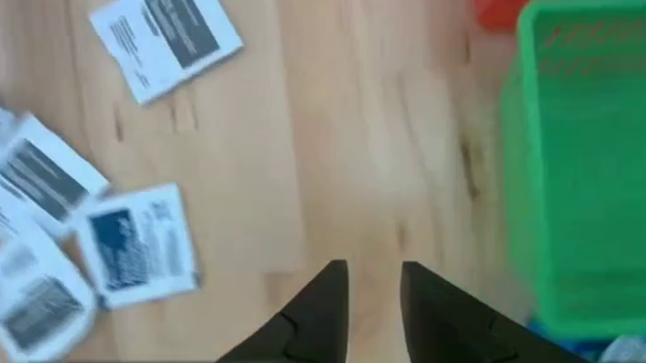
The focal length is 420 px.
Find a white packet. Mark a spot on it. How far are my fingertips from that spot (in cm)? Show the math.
Where the fingertips would meet: pixel (378, 279), depth ≈ 10.9 cm
White packet: pixel (165, 31), depth ≈ 19.3 cm
Ahead = object depth - fingertip depth = 19.3 - 10.9 = 8.4 cm
Right of the fingertips ≈ -9.1 cm
Down from the fingertips ≈ -10.1 cm
Distance = √(ahead² + right² + down²) = √(8.4² + (-9.1)² + (-10.1)²) = 16.0 cm
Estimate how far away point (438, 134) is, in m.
0.194
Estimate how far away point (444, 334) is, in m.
0.075
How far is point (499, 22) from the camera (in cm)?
18.0
